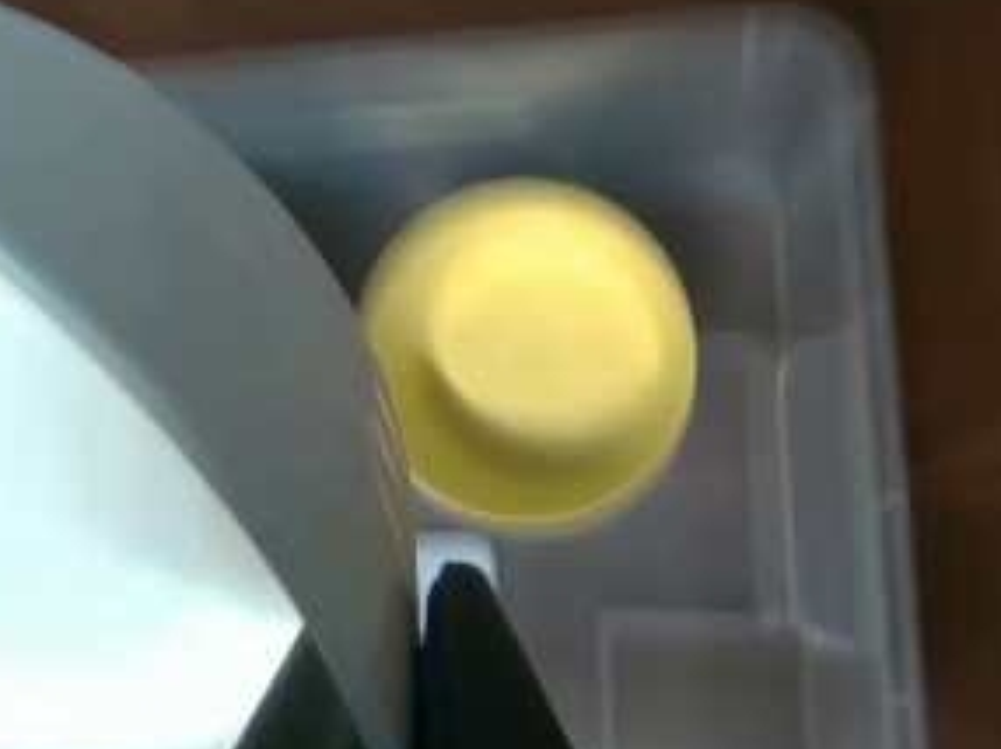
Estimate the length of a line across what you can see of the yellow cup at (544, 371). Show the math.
Real size ≈ 13.3 cm
Edge pixels: (486, 187), (592, 524)
Apparent size = √((592 − 486)² + (524 − 187)²) = 353 px
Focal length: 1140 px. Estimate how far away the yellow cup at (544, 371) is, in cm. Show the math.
Distance from the camera = focal length × real size ÷ apparent size = 1140 × 13.3 ÷ 353 = 43.0 cm
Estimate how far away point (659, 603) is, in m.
0.430
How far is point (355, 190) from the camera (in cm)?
48.8
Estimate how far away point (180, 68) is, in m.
0.523
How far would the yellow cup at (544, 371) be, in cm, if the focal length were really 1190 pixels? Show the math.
Distance from the camera = focal length × real size ÷ apparent size = 1190 × 13.3 ÷ 353 = 44.8 cm
